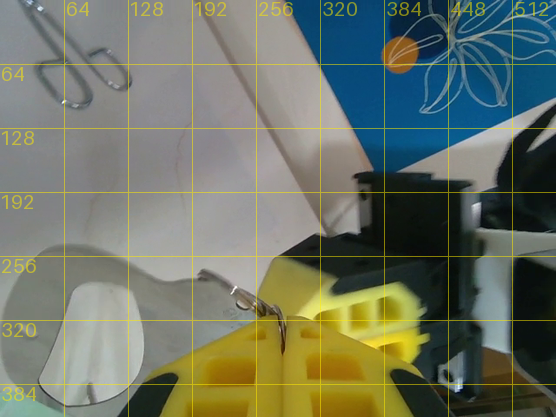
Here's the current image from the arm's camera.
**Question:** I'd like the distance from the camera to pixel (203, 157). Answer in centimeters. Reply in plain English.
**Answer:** The depth of pixel (203, 157) is 43.8 centimeters.

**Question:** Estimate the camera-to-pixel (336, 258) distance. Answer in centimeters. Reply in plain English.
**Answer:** The camera is separated from pixel (336, 258) by 13.1 centimeters.

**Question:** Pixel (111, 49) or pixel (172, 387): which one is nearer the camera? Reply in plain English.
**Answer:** Comparing pixel (111, 49) and pixel (172, 387), the smaller distance from the camera belongs to pixel (172, 387).

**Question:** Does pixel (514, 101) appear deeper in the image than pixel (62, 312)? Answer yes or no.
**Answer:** yes

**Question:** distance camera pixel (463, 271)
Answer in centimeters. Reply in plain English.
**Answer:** Relative to the camera, pixel (463, 271) sits at a depth of 12.9 centimeters.

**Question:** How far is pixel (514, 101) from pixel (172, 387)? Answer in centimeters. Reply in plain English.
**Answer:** distance from pixel (514, 101) to pixel (172, 387) is roughly 69.4 centimeters

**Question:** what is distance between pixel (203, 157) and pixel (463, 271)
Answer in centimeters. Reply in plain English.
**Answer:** The straight-line distance between pixel (203, 157) and pixel (463, 271) is 36.2 centimeters.

